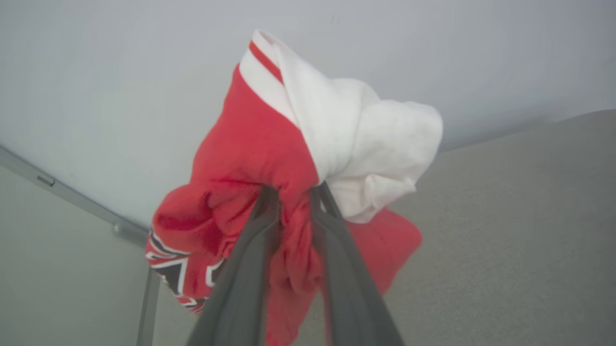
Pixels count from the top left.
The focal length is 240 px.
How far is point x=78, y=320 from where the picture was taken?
Roughly 46.1 centimetres.
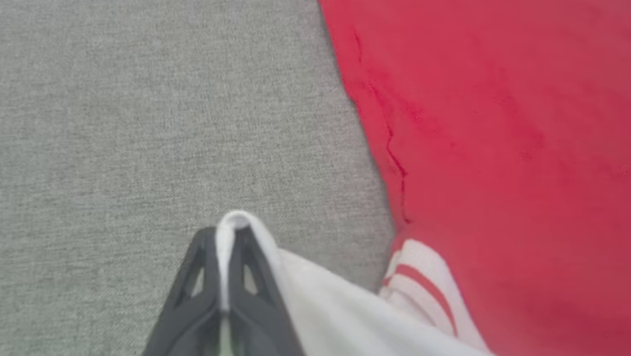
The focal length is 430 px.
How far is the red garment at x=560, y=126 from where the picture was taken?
Roughly 18.7 centimetres.
